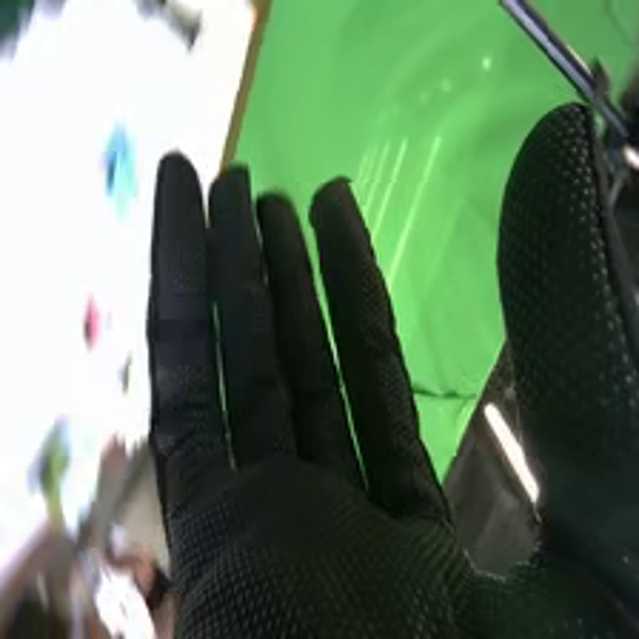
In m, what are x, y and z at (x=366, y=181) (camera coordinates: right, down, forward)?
(0.177, -0.308, 1.298)

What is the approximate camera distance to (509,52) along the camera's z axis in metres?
1.141

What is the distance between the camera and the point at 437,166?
4.028 feet

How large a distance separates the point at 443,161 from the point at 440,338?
0.428 metres

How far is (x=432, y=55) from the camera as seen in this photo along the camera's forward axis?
1160 millimetres

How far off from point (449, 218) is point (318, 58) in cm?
61.9

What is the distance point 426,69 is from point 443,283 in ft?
1.567

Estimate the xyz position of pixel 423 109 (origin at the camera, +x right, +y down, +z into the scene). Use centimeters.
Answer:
(37.5, -43.4, 119.3)

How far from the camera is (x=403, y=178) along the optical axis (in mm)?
1265

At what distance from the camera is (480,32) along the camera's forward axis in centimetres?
114.3

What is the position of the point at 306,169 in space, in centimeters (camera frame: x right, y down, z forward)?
(-6.7, -34.5, 134.0)

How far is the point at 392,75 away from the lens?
118.9 cm

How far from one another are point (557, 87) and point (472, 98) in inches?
12.40

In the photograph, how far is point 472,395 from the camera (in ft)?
4.769

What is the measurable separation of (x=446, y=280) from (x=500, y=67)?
0.477m

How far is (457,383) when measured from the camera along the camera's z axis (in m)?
1.442

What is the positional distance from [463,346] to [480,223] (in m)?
0.315

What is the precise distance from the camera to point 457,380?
4.727 feet
